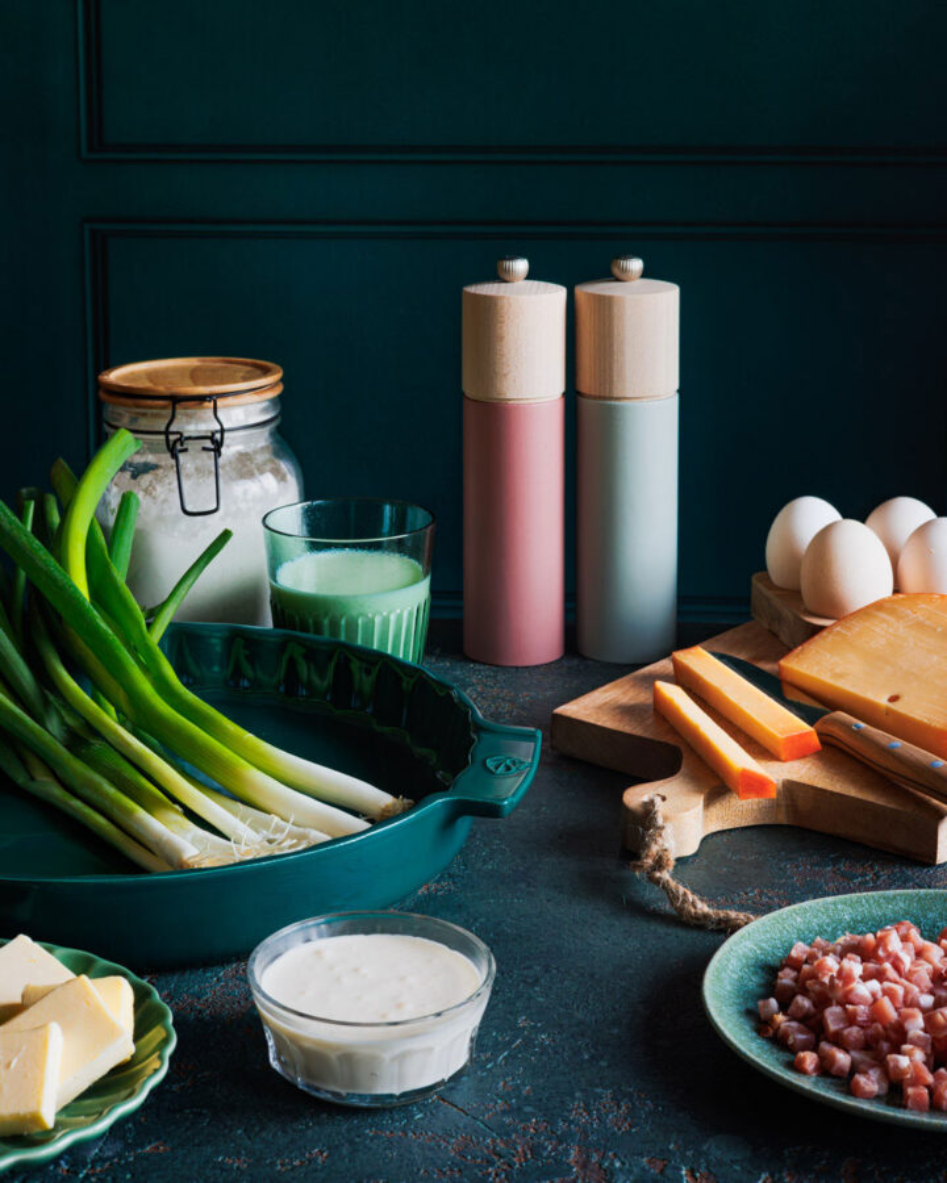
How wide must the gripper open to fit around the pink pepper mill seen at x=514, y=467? 5.4 centimetres wide.
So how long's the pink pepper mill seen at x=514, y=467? My estimate is 22.1 centimetres.
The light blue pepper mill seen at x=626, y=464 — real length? 22.2 centimetres or so.
